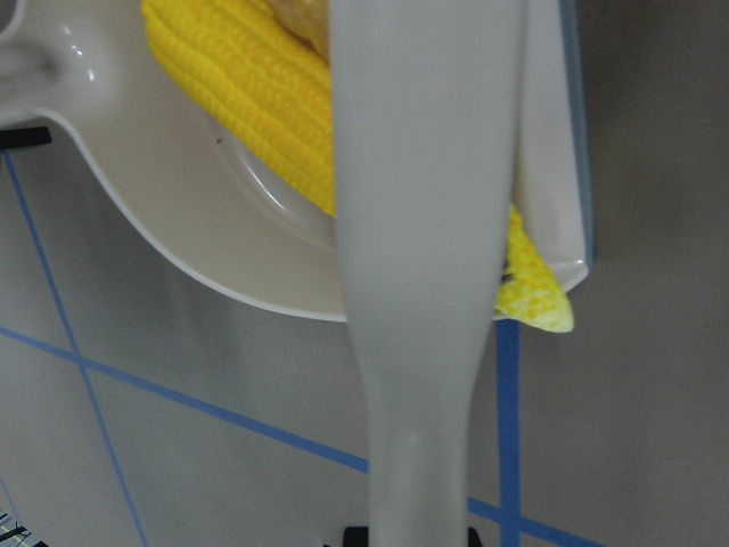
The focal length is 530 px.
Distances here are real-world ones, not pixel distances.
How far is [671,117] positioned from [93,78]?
0.21 metres

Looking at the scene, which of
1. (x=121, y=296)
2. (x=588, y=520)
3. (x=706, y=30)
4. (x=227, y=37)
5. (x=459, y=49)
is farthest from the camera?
(x=121, y=296)

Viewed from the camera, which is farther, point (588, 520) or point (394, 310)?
point (588, 520)

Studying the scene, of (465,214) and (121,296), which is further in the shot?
(121,296)

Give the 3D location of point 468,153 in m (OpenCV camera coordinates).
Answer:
(0.019, -0.021, 0.095)

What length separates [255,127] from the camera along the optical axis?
188 millimetres

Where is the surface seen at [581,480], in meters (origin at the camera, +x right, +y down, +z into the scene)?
(0.095, 0.092, 0.231)

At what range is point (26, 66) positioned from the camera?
0.21 metres

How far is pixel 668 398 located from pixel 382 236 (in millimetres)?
157

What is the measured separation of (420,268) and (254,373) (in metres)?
0.26

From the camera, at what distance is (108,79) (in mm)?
217

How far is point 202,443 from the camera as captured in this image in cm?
40.8

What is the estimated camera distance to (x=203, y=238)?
0.702ft

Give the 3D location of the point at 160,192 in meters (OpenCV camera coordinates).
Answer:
(-0.085, -0.033, 0.216)

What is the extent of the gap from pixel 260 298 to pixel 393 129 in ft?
0.38

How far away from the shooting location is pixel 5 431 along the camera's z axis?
689 millimetres

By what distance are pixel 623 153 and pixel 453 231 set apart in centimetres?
10.7

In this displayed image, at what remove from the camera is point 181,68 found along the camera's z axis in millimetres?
193

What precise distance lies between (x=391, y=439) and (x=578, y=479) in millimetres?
157

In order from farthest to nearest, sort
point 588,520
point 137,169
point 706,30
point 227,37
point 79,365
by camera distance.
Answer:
point 79,365
point 588,520
point 137,169
point 227,37
point 706,30

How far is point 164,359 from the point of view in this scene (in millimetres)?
391

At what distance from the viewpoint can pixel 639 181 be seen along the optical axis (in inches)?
6.88

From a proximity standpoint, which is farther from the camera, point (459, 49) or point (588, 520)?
point (588, 520)
